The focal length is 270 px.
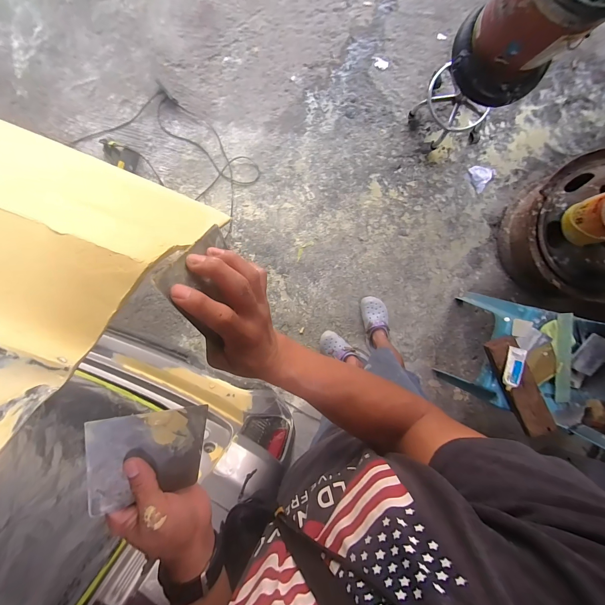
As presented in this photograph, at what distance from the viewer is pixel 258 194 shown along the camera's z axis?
1397 millimetres

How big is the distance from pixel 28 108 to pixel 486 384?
265.4 centimetres

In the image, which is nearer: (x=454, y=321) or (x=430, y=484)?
(x=430, y=484)

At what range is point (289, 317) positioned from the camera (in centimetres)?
145.8

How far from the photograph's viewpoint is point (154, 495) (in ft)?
0.907

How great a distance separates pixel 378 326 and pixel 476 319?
1.536 ft

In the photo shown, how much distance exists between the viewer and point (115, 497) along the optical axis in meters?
0.277

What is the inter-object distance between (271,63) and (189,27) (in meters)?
0.412

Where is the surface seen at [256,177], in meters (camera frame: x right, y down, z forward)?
(-0.236, -0.638, 1.382)

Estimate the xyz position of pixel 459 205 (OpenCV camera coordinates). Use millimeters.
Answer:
(759, -468, 1311)

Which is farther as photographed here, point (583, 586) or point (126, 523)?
point (126, 523)

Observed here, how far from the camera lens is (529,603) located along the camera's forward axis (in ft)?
0.534

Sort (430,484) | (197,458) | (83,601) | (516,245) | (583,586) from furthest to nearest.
(516,245)
(83,601)
(197,458)
(430,484)
(583,586)

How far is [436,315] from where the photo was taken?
139.6 cm

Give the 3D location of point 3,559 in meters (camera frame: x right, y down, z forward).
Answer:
(-0.582, 0.500, 0.528)

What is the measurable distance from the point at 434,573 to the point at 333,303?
4.160 ft

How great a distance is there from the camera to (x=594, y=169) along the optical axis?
0.978m

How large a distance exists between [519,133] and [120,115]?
1902 millimetres

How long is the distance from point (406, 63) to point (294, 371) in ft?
5.228

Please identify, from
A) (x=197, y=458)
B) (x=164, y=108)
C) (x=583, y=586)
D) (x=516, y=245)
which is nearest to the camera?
(x=583, y=586)

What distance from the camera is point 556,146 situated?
1.183 metres

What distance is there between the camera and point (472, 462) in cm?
26.0
